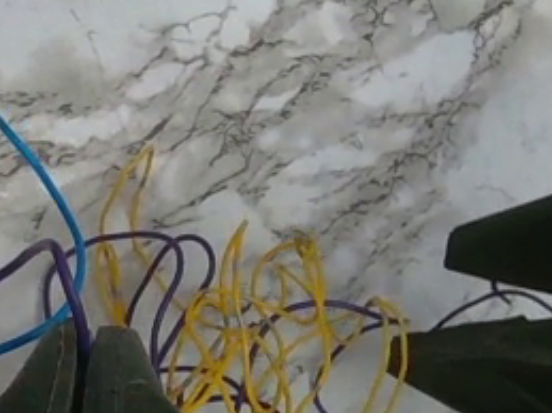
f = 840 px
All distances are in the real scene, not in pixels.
The distance separating point x=378, y=248 and point x=188, y=160 is roughly 9 cm.
Along the optical axis, point x=476, y=13 is offset behind point x=199, y=245 by 10 cm.
Looking at point x=188, y=160 and point x=429, y=209, the one further back is point x=429, y=209.
The segment joining point x=476, y=13 and point x=429, y=209 has a length of 9 cm.
Point x=256, y=388 has a depth from the camera of 28 cm.
The camera sees point x=335, y=207 at a depth of 32 cm.
Relative to the camera, point x=378, y=248 sits at a depth of 33 cm.
